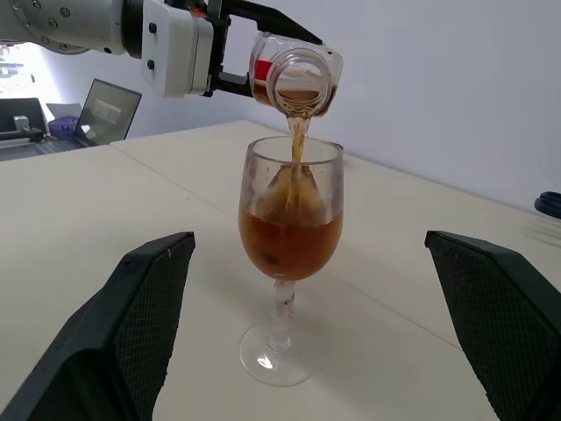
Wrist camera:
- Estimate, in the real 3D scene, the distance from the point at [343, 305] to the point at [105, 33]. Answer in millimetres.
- 287mm.
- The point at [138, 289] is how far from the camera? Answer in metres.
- 0.066m.
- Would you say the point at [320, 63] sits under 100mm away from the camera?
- No.
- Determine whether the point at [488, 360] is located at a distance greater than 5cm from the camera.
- Yes.
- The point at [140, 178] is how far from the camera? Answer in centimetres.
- 53.4cm.
